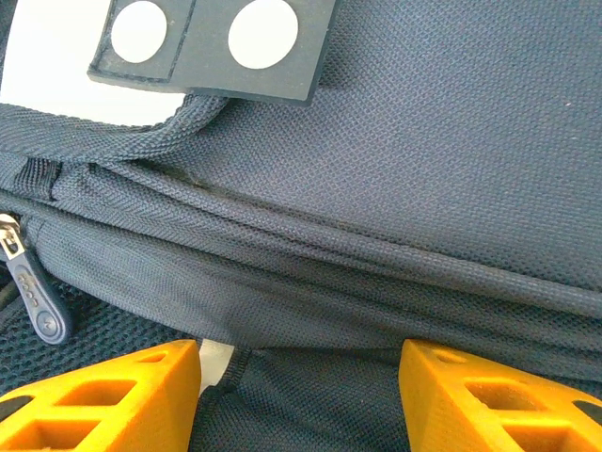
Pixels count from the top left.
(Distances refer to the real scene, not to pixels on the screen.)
how far between the spot at (x=337, y=52) and the spot at (x=435, y=274)
0.057 meters

If I'm looking through this camera, how far away is the spot at (x=525, y=103)?
0.079 meters

What is the distance between the camera and the spot at (x=435, y=274)?
0.078 meters

Tell me how far it is between the spot at (x=312, y=188) and the spot at (x=437, y=217).
0.029 meters

Give me the range from the camera to the spot at (x=337, y=52).
0.088 meters

What distance separates the spot at (x=312, y=188) from the camera?
0.086 meters

how far the spot at (x=461, y=356) from the spot at (x=235, y=381)
0.057 meters

Find the depth of the spot at (x=461, y=356).
0.080 meters

